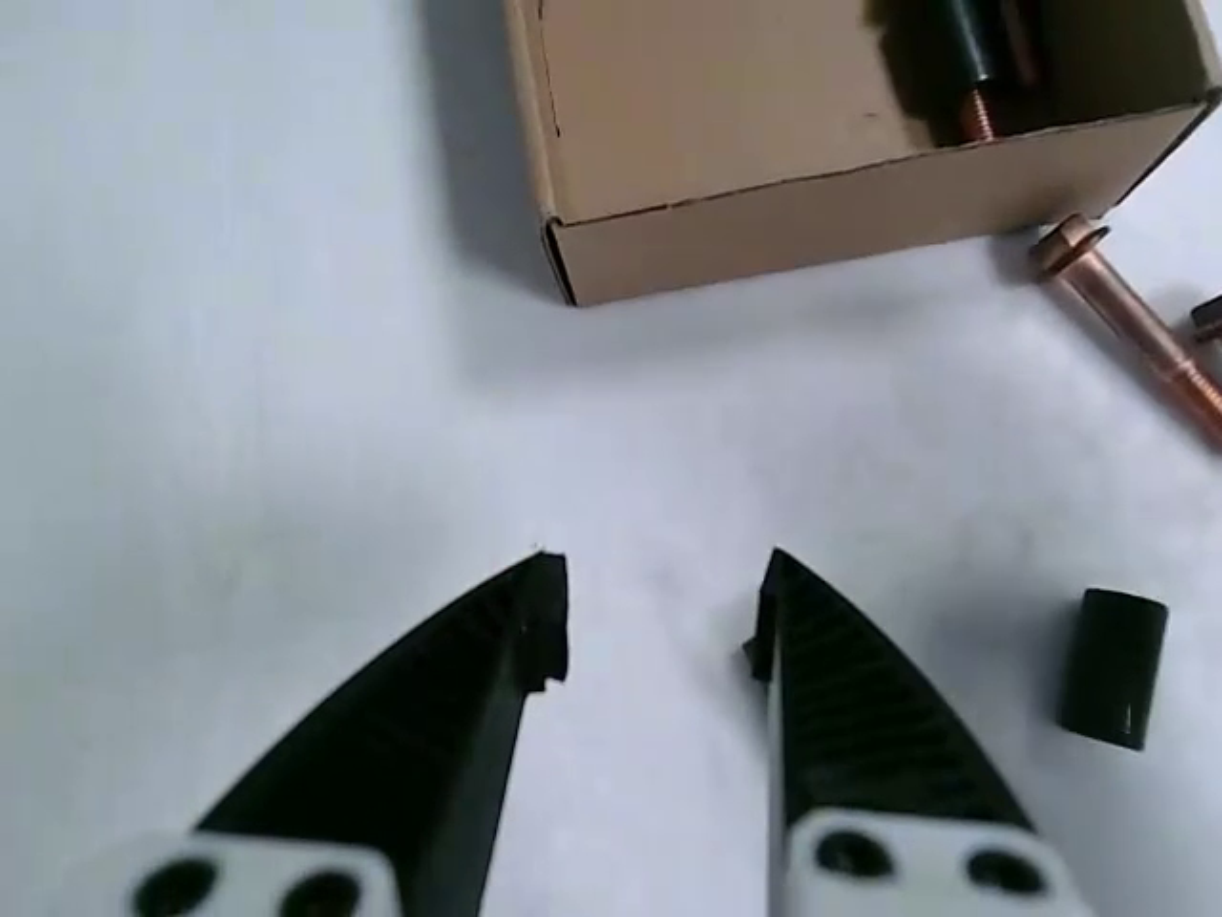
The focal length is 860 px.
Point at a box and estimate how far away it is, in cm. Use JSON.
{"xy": [802, 213], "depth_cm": 20.6}
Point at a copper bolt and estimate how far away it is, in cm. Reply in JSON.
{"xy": [1127, 325], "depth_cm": 22.0}
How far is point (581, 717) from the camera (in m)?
0.218
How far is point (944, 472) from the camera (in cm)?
22.5
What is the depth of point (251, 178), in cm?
26.3
